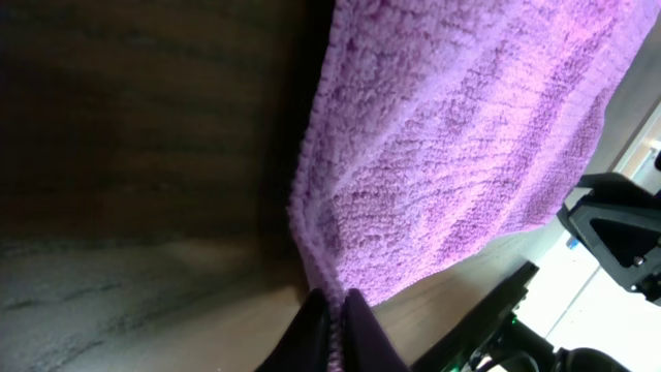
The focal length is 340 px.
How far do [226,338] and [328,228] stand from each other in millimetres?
42

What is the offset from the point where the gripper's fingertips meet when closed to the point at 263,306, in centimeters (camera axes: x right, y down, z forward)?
(-1.9, 0.1, 0.2)

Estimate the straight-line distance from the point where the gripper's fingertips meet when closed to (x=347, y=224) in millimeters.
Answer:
23

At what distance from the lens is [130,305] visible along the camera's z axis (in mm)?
65

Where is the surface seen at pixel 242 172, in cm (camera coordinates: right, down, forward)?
(-1.8, -0.3, 6.7)

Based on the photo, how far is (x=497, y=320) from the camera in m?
0.407

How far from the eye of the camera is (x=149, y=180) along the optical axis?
55 mm

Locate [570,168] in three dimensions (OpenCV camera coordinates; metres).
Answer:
(0.179, -0.013, 0.250)

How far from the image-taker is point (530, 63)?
13.0 cm

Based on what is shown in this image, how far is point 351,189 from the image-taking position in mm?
91

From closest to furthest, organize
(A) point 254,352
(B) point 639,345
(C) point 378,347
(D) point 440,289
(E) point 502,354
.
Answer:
(C) point 378,347
(A) point 254,352
(D) point 440,289
(E) point 502,354
(B) point 639,345

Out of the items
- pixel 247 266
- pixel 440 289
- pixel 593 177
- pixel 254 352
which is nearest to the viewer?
pixel 247 266

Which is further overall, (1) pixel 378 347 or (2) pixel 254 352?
(2) pixel 254 352

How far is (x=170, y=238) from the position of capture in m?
0.064

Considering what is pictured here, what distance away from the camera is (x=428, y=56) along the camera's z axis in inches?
3.23

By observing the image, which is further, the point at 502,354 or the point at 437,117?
the point at 502,354

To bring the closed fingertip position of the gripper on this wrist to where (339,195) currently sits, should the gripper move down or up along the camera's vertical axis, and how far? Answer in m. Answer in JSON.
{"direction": "up", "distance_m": 0.031}

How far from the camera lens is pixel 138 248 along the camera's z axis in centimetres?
6.0

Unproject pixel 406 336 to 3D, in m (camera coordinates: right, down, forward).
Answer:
(0.051, 0.104, 0.233)

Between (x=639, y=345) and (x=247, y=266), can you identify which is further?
(x=639, y=345)

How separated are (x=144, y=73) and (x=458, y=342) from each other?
15.71 inches

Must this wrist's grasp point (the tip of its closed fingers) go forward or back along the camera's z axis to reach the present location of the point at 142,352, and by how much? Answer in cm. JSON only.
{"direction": "back", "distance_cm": 2.1}

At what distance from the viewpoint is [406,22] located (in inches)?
2.86

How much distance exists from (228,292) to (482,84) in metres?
0.101

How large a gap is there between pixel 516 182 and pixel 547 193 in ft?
0.267

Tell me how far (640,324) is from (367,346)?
2.912 metres
